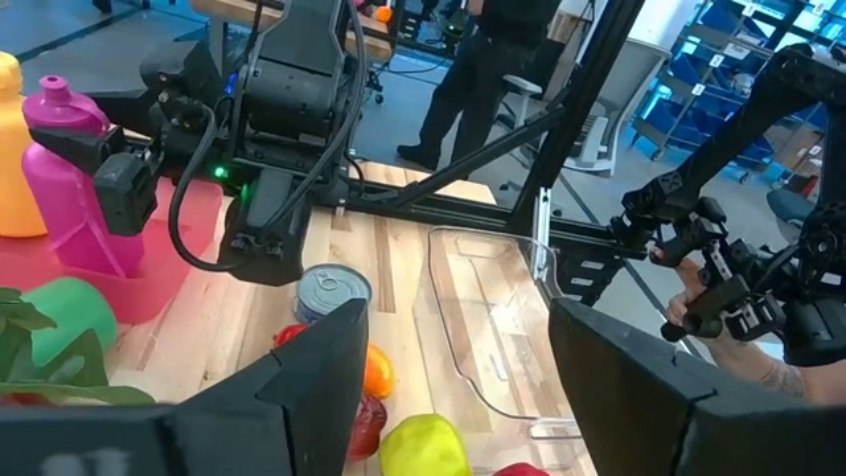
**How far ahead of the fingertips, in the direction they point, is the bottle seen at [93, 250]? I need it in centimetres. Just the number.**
25.4

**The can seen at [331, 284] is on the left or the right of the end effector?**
left

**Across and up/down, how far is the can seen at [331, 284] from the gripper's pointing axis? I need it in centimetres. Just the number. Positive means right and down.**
[-11.9, 15.7]

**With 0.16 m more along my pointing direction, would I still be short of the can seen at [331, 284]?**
yep

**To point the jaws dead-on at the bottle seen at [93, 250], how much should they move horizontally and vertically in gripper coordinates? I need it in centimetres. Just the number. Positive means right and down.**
[-30.7, 8.0]

